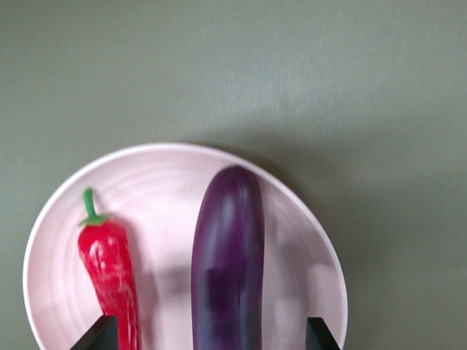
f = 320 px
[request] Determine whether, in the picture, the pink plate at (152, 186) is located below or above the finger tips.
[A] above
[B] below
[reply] [A] above
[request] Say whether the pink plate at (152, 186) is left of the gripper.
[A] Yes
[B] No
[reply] [A] Yes
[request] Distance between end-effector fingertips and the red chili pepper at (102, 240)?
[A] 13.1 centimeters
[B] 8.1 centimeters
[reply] [B] 8.1 centimeters
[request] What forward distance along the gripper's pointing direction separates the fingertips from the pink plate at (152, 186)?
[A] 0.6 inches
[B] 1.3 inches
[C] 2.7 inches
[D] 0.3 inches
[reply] [B] 1.3 inches
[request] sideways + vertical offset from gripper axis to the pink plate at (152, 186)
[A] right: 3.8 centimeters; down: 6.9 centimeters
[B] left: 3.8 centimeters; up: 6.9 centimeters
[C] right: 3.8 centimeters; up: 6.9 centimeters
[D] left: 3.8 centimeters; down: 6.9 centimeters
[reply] [B] left: 3.8 centimeters; up: 6.9 centimeters
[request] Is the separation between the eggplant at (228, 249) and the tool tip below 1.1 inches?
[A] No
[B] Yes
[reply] [A] No
